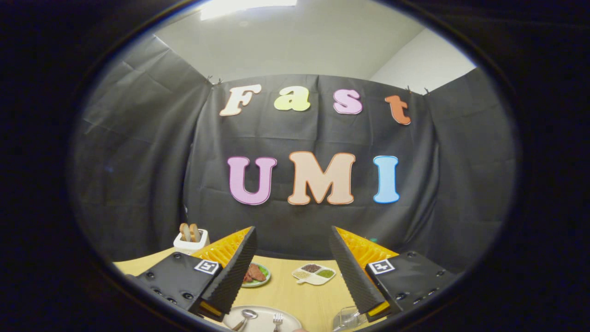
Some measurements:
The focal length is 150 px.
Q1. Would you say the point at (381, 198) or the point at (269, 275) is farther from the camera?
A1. point at (381, 198)

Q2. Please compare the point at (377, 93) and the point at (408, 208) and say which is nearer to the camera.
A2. point at (408, 208)

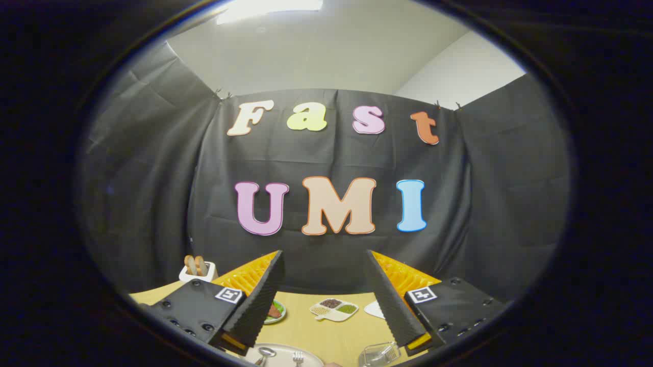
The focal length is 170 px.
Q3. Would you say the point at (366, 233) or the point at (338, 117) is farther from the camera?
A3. point at (338, 117)

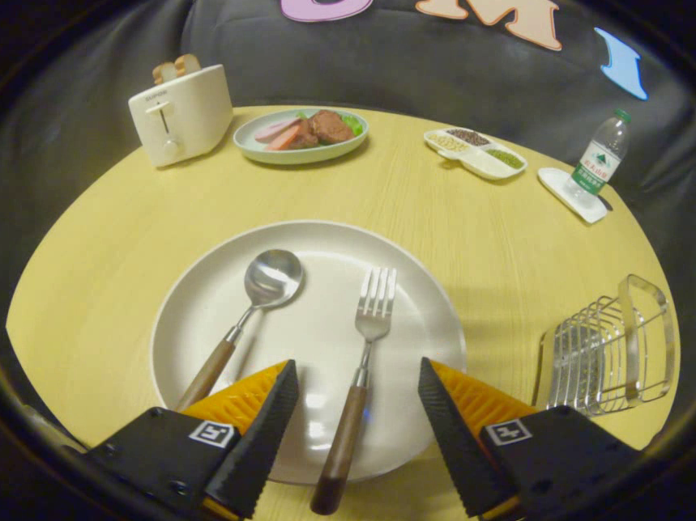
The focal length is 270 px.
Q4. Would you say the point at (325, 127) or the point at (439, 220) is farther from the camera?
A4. point at (325, 127)

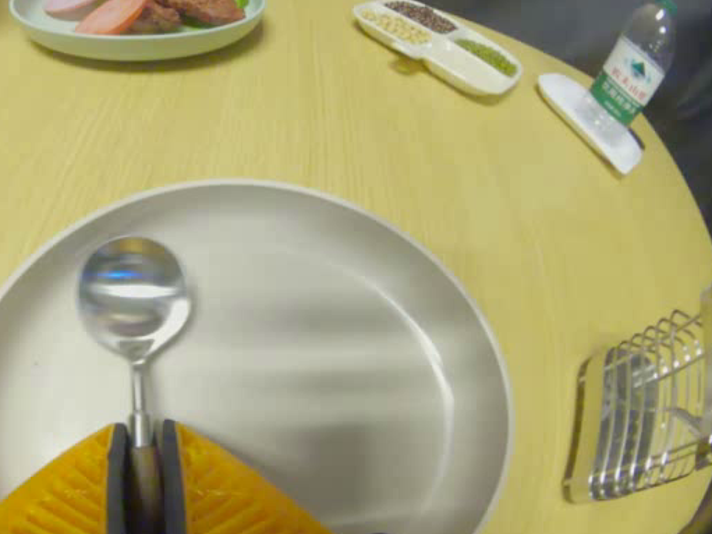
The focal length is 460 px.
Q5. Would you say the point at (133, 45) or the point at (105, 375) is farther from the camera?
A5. point at (133, 45)

